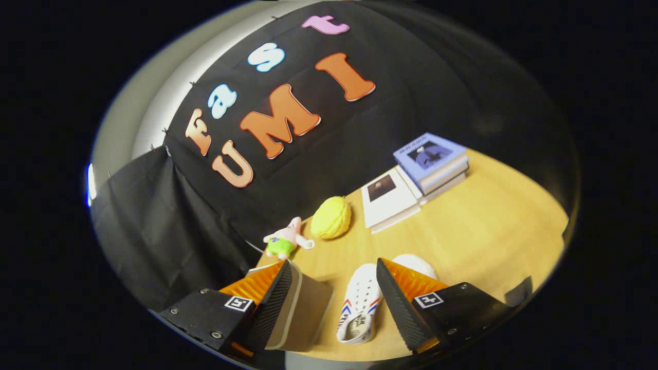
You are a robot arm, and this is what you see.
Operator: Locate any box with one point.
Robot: (303,313)
